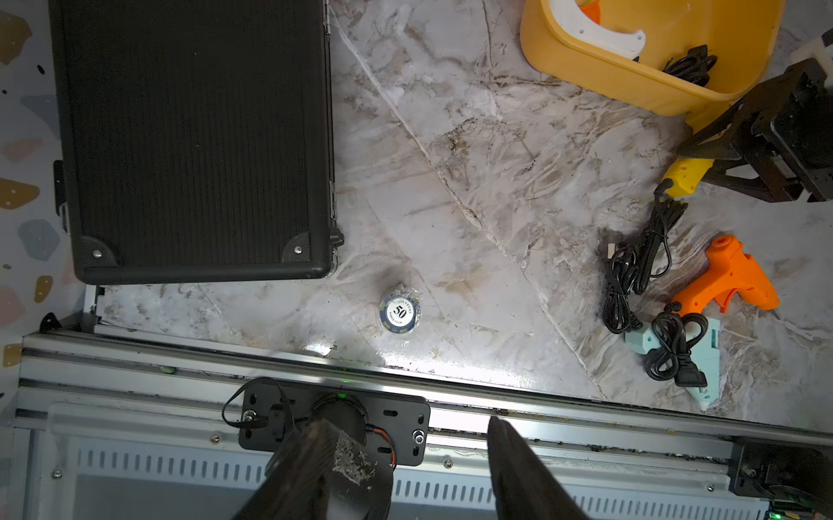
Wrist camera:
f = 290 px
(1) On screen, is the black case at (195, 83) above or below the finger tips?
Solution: Above.
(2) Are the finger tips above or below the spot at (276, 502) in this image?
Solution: Above.
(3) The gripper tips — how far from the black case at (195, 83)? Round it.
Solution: 29 cm.
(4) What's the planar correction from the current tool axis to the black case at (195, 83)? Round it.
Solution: Left 17 cm; up 11 cm.
